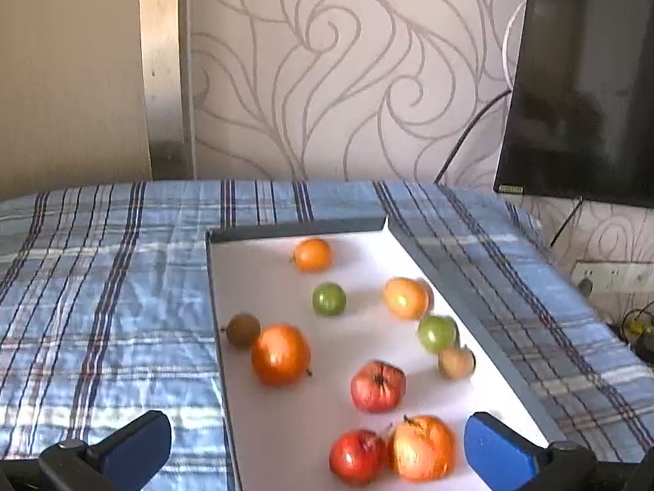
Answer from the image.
Would moving the orange seen at [280, 351] rightward in the camera view bring it horizontally closer to the red fruit seen at [380, 385]?
yes
For a person standing where the camera is and facing the same way, which hand, left or right, is nearer to the plaid cloth seen at [68, 318]?
left
A vertical partition drawn in the image halfway between the red fruit seen at [380, 385] and the orange seen at [280, 351] splits the picture in two. Which part holds the red fruit seen at [380, 385]: right or left?
right
